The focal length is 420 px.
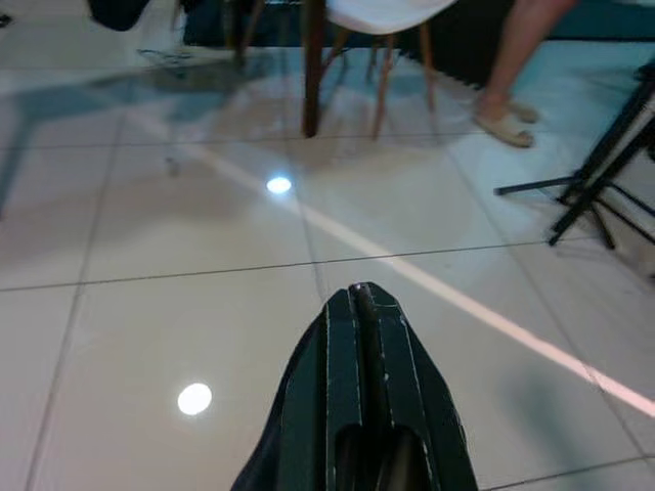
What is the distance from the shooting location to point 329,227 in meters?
1.162

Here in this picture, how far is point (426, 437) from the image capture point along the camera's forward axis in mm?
65

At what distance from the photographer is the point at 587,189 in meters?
1.107

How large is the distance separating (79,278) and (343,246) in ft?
2.123

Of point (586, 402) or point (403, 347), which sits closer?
point (403, 347)

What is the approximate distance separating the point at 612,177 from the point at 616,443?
61.5 cm

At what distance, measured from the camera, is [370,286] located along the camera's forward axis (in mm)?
97

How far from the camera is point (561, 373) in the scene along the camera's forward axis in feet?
3.064

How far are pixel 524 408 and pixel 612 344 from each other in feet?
0.997

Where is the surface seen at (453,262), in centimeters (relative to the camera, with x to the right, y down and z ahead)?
(32.7, 4.8, 111.5)

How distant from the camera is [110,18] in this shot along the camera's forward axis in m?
0.878

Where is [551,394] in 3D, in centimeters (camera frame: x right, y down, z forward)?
(47.7, 32.5, 90.3)

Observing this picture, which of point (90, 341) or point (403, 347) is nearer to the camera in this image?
point (403, 347)

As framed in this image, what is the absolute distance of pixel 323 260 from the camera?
1.082 m

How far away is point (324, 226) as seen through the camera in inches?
45.82

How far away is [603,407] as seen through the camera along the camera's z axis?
2.944 feet

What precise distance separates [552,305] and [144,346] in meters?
0.969

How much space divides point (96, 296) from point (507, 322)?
38.08 inches

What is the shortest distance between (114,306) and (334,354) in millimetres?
1007

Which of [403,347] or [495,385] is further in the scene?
[495,385]

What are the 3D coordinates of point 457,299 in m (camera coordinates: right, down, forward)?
(0.315, 0.136, 1.039)
